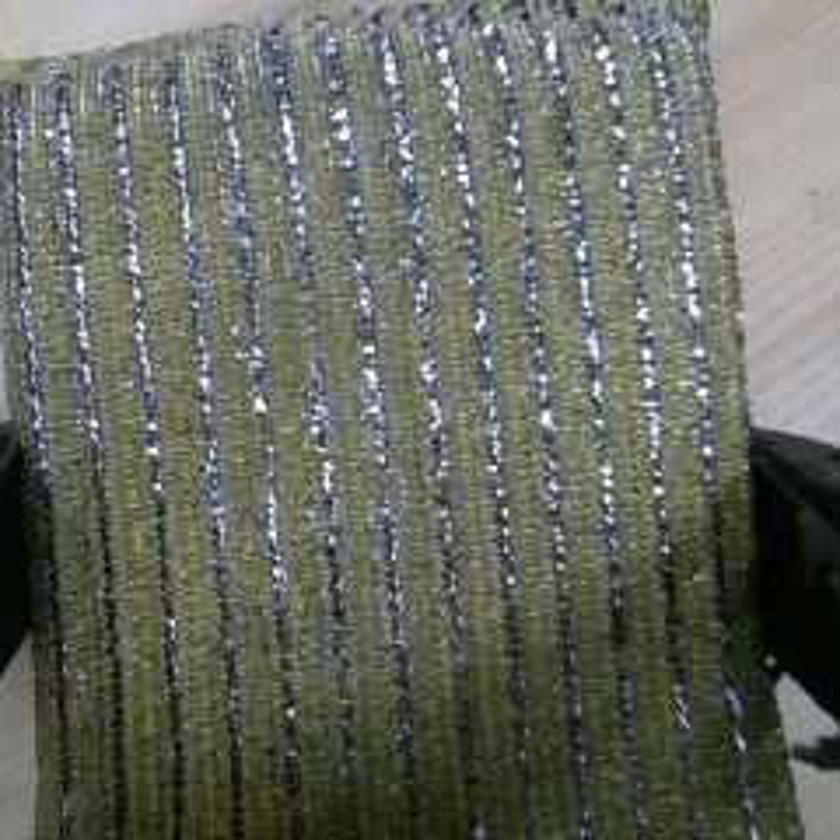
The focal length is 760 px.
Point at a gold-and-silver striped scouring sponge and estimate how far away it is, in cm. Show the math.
Position in the image: (369, 271)
Endpoints: (32, 471), (743, 407)
Size in pixels = √((743 − 32)² + (471 − 407)²) = 714 px
True size ≈ 7.8 cm
Distance = focal length × true size ÷ size in pixels = 760 × 7.8 ÷ 714 = 8.3 cm
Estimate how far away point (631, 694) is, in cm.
8.1
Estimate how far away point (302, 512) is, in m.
0.083
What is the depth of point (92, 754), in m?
0.083
